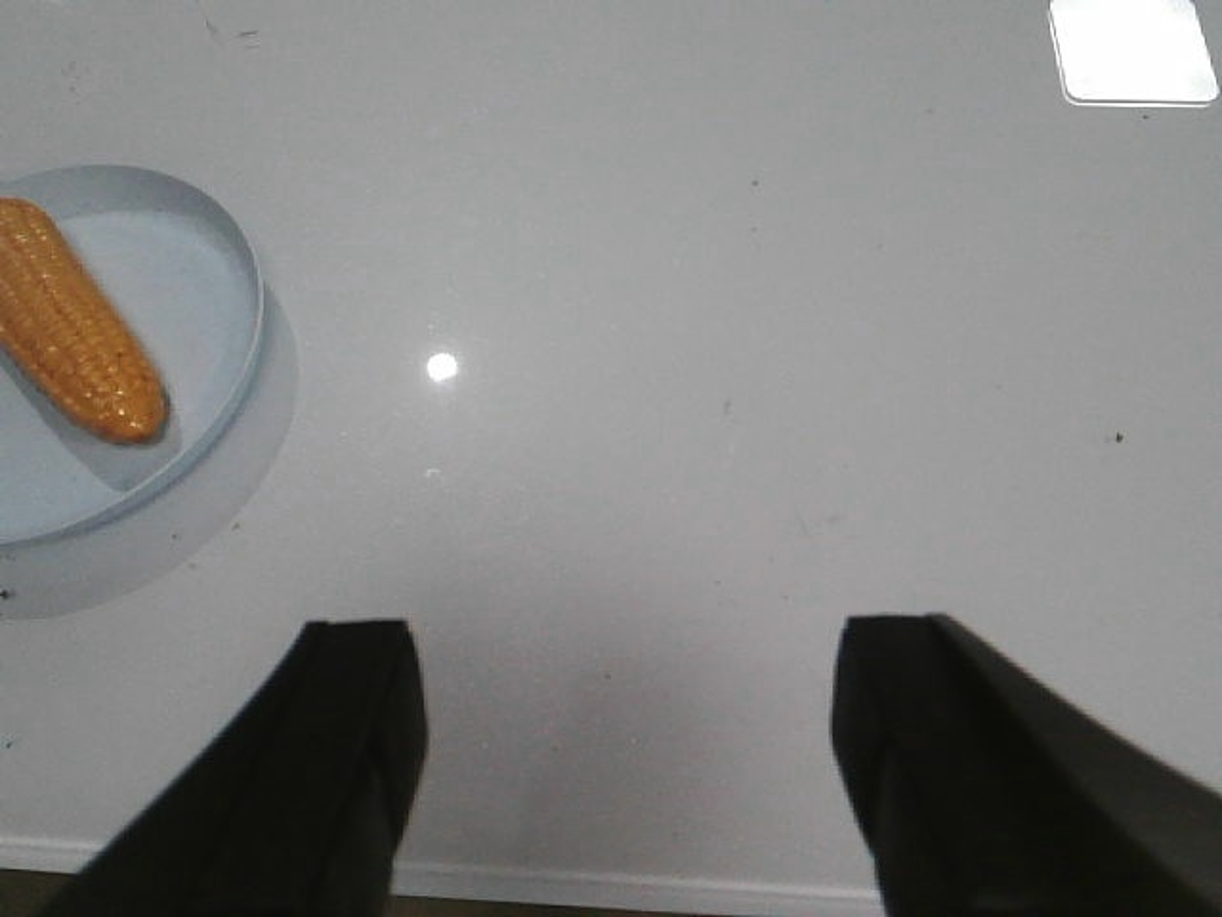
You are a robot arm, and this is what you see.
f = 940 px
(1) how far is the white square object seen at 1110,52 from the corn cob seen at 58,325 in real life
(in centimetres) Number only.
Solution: 49.1
